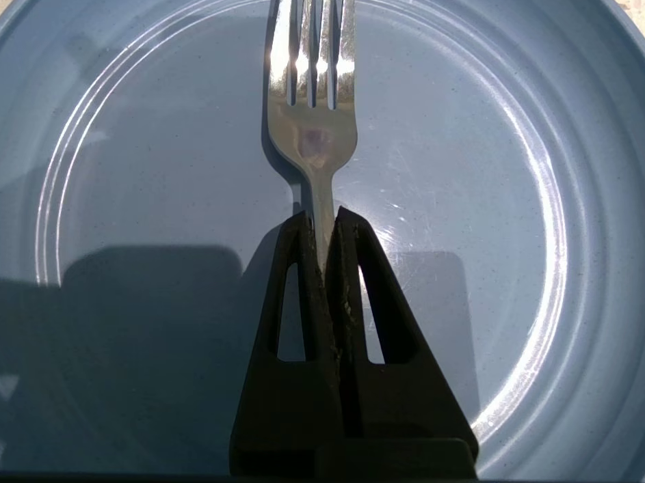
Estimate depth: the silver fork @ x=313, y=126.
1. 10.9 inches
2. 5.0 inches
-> 2. 5.0 inches
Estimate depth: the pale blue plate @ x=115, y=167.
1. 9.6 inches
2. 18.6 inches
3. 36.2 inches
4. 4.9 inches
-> 4. 4.9 inches
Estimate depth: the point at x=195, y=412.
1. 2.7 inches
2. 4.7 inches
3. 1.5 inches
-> 2. 4.7 inches
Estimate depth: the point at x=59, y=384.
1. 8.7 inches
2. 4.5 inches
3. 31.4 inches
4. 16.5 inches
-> 2. 4.5 inches
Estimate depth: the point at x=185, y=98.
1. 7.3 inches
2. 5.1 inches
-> 2. 5.1 inches
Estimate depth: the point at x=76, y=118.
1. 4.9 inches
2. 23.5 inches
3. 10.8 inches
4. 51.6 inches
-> 1. 4.9 inches
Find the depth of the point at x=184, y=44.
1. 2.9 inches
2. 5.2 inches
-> 2. 5.2 inches
